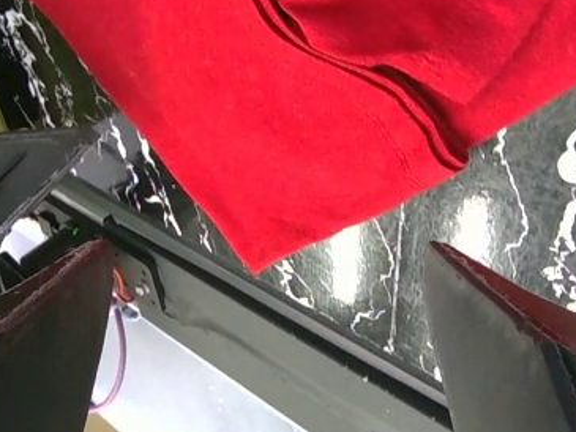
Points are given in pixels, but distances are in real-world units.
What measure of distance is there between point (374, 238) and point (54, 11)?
0.815ft

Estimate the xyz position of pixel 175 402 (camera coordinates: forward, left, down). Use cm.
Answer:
(74.2, 13.3, 22.0)

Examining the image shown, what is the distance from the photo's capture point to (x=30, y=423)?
10.0 centimetres

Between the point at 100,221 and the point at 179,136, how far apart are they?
24.4cm

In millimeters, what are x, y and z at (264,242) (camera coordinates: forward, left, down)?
(381, 15, 16)

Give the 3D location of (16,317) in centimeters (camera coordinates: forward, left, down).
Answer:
(9.6, 4.2, 1.6)

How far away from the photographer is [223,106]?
33.1cm

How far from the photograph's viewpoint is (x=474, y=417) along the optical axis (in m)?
0.12

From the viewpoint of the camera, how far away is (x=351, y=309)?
398 millimetres

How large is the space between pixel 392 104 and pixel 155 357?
1.698 ft

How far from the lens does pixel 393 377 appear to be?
424 millimetres

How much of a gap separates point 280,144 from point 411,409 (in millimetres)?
207

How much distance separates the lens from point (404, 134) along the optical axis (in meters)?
0.26

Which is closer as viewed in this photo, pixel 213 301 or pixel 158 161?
pixel 158 161

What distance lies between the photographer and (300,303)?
17.24 inches

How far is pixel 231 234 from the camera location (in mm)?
400

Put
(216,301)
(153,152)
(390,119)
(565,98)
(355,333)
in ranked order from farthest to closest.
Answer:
(216,301), (153,152), (355,333), (390,119), (565,98)

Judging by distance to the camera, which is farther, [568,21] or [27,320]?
[568,21]

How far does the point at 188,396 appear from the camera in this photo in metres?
0.70

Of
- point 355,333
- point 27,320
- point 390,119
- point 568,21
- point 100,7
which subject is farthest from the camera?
point 355,333

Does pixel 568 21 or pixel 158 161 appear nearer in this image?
pixel 568 21

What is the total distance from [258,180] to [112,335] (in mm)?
467

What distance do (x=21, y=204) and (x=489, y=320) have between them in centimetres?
31.0
